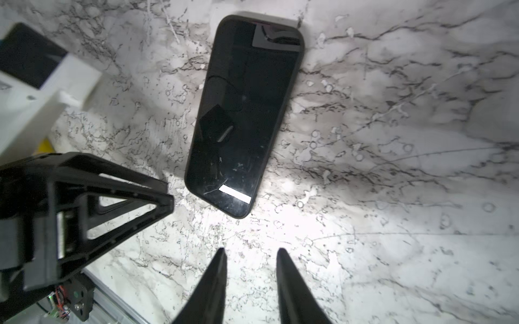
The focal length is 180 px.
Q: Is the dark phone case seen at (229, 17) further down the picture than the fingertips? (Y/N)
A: N.
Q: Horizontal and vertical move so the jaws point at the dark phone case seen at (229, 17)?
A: Left by 16 millimeters, up by 116 millimeters.
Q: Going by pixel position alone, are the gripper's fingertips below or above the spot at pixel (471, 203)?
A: Below.
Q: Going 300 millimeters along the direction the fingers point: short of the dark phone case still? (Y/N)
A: N.
